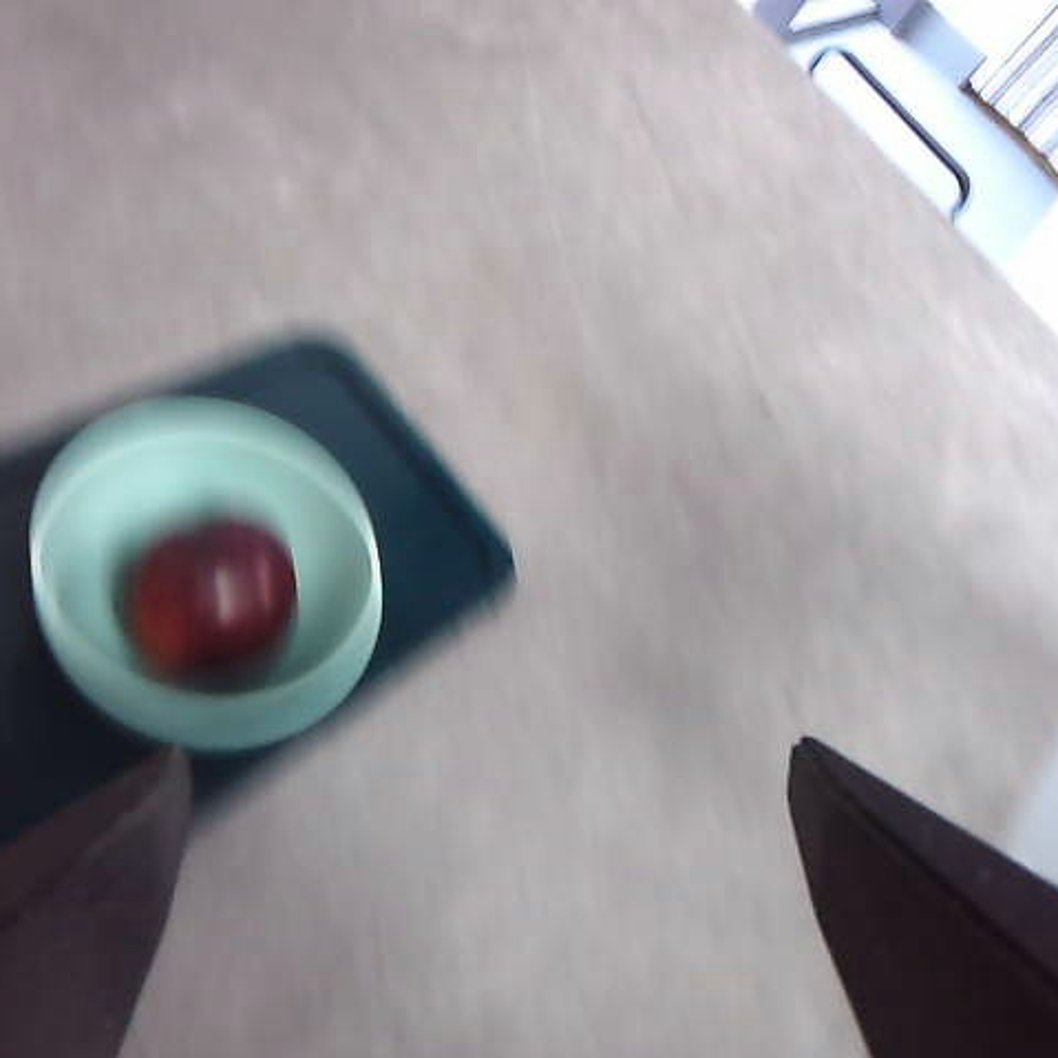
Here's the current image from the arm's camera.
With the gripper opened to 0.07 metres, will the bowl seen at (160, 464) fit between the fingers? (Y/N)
N
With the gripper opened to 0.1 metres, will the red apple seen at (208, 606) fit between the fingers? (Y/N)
Y
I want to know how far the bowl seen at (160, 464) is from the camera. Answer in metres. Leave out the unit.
0.392
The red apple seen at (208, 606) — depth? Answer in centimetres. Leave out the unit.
35.8
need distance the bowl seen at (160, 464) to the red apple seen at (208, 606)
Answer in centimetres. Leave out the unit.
6.9
